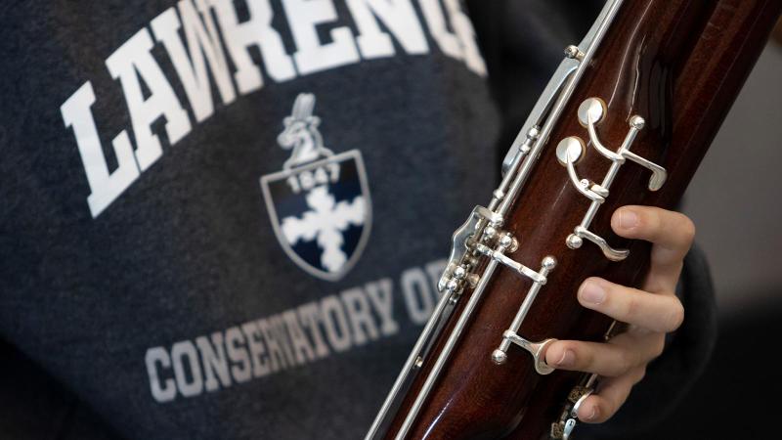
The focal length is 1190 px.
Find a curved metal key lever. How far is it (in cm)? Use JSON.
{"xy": [624, 151], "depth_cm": 48.5}
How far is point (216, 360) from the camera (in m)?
0.60
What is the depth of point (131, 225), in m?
0.58
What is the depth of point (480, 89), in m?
0.66
